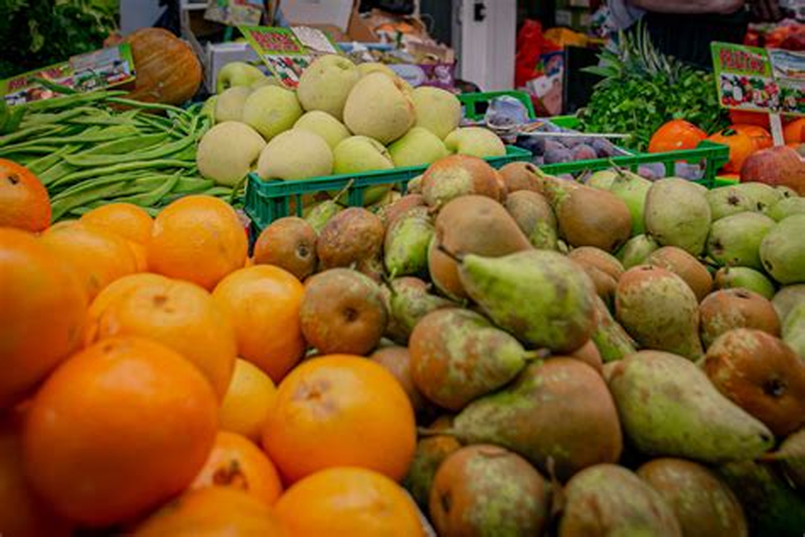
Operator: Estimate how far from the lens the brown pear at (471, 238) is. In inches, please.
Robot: 27.0 in, roughly.
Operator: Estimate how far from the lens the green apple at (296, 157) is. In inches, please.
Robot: 40.8 in, roughly.
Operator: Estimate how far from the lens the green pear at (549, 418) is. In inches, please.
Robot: 24.9 in, roughly.
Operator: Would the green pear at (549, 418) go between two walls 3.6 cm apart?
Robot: No
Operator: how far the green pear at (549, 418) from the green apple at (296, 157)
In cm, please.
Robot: Straight line: 48.4 cm.
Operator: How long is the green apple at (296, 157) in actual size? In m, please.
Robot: Maybe 0.073 m.
